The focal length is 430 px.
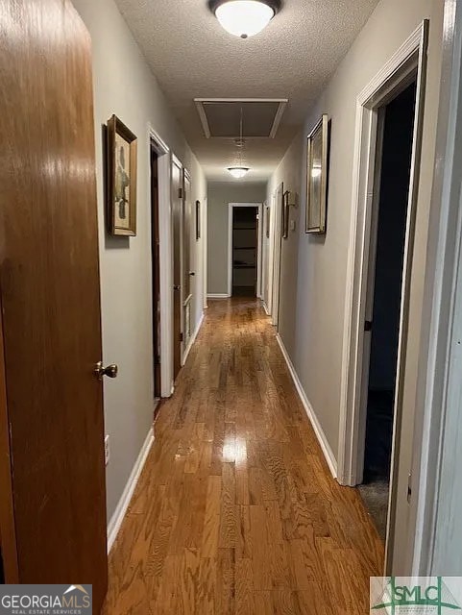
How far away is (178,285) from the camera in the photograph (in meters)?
3.98

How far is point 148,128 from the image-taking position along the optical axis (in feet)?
8.51

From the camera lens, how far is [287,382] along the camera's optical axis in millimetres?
4055

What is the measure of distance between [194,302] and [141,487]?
3599 mm

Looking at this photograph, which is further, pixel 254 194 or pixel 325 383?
pixel 254 194

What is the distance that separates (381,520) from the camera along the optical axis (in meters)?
2.06

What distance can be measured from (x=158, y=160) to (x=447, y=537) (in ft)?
10.0

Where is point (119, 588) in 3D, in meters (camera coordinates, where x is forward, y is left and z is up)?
(1.65, 0.43, -1.08)

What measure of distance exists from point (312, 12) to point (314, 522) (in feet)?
7.82

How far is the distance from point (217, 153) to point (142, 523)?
4373mm

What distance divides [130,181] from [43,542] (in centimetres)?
159

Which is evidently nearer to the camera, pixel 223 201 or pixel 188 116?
pixel 188 116

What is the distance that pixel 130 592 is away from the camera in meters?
1.63

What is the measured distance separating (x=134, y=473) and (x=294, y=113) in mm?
2960

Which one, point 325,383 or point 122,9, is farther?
point 325,383

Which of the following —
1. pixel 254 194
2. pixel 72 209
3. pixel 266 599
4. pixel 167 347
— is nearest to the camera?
pixel 72 209

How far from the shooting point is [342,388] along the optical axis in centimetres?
236

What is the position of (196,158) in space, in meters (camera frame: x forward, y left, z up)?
(5.63, 0.45, 1.96)

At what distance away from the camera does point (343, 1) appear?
187 cm

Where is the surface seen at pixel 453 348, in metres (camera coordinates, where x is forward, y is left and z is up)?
(0.73, -0.38, -0.07)

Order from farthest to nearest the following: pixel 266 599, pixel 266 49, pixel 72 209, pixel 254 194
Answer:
pixel 254 194
pixel 266 49
pixel 266 599
pixel 72 209

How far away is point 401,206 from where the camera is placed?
11.8 feet

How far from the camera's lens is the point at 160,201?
3.28 meters
